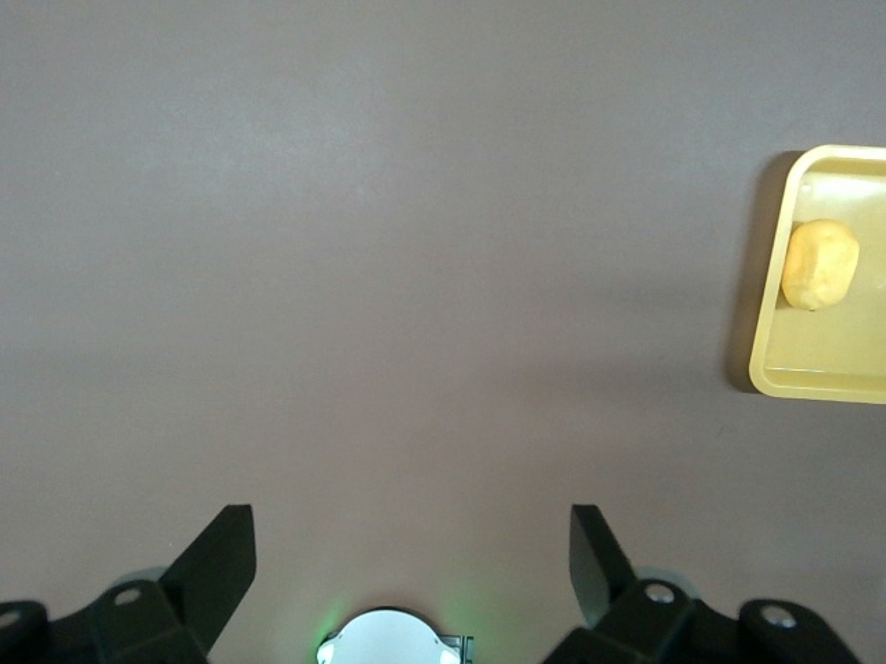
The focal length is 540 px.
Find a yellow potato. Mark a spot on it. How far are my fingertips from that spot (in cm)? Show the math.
Where the fingertips would meet: at (413, 540), depth ≈ 16.4 cm
Yellow potato: at (823, 248), depth ≈ 53.1 cm
Ahead = object depth - fingertip depth = 53.1 - 16.4 = 36.7 cm
Right of the fingertips ≈ 38.6 cm
Down from the fingertips ≈ -15.2 cm
Distance = √(ahead² + right² + down²) = √(36.7² + 38.6² + (-15.2)²) = 55.4 cm
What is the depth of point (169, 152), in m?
0.579
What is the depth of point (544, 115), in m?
0.552
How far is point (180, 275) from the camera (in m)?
0.610
